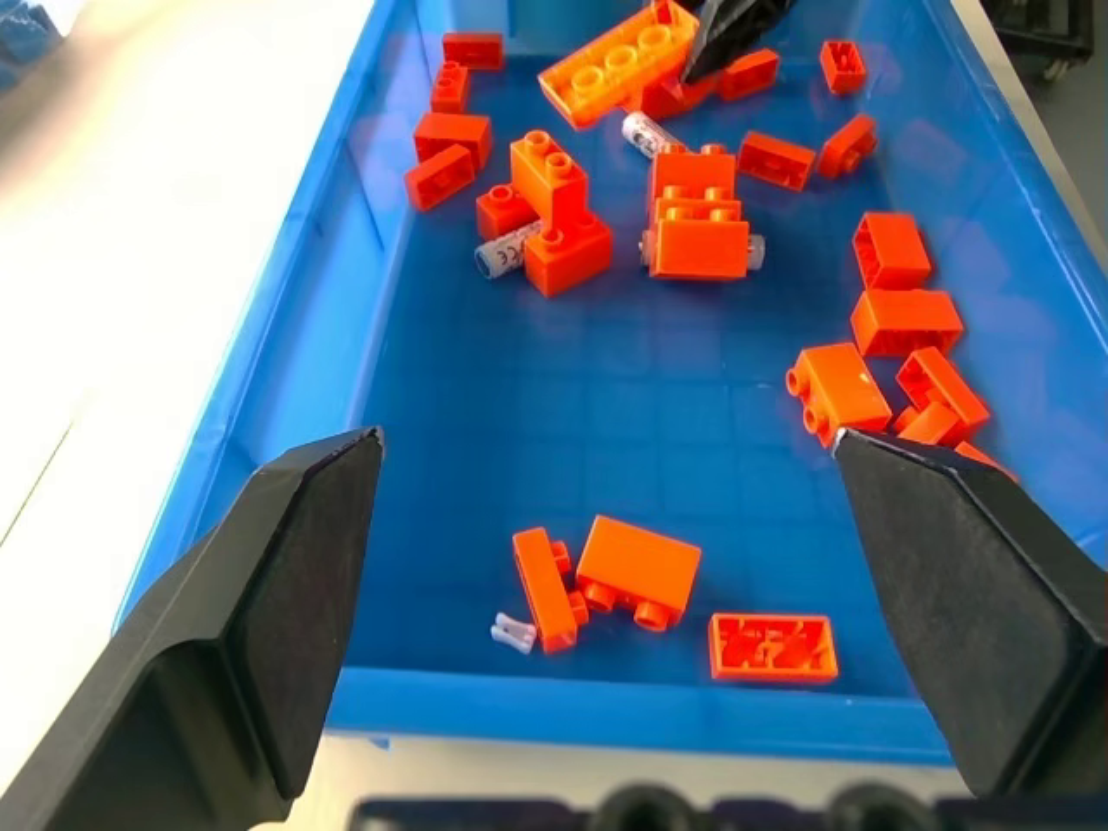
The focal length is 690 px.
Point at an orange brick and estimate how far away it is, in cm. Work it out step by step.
Location: (641, 570)
Edge pixels: (582, 558), (689, 593)
Size in pixels = √((689 - 582)² + (593 - 558)²) = 113 px
Real size ≈ 2.9 cm
Depth = focal length × real size / size in pixels = 690 × 2.9 / 113 = 17.7 cm
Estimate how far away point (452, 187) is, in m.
0.280
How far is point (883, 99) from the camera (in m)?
0.290
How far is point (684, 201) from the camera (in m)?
0.235
